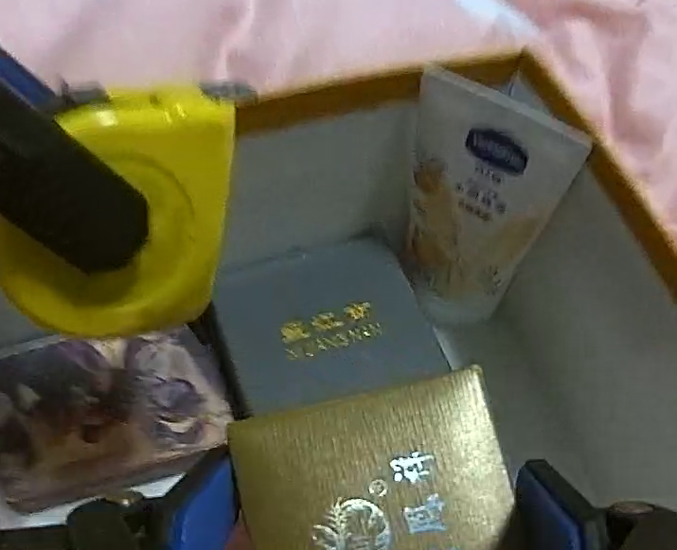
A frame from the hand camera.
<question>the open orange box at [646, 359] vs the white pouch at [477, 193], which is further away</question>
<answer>The white pouch</answer>
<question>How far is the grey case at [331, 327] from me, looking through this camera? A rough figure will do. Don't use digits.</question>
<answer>Two hundred forty-seven millimetres</answer>
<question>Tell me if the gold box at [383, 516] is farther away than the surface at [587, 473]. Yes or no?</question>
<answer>No</answer>
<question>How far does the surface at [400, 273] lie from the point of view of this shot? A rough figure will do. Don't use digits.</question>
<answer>Two hundred sixty-two millimetres</answer>
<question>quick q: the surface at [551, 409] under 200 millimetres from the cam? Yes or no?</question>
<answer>No</answer>
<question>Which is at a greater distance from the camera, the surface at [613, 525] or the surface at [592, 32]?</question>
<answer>The surface at [592, 32]</answer>
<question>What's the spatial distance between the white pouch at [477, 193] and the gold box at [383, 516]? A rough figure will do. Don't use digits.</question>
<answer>One hundred thirty-seven millimetres</answer>
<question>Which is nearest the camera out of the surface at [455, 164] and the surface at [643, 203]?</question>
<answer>The surface at [643, 203]</answer>
